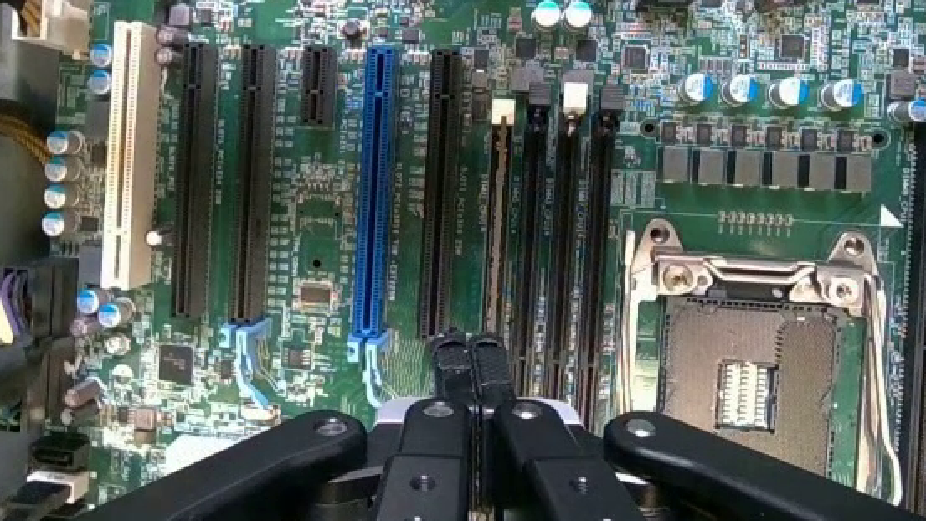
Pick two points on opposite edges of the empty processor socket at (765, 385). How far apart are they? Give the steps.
Actual size: about 4.8 cm
Edges: (664, 376), (829, 391)
Size in pixels = sqrt((829 - 664)^2 + (391 - 376)^2) = 166 px
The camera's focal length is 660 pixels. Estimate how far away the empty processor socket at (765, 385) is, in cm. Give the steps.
Distance = focal length * actual size / size in pixels = 660 * 4.8 / 166 = 19.1 cm
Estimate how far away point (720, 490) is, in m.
0.09
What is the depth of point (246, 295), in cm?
20.9
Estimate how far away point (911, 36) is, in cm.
19.3
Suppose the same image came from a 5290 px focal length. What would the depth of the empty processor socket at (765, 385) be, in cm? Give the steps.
Distance = focal length * actual size / size in pixels = 5290 * 4.8 / 166 = 153.0 cm
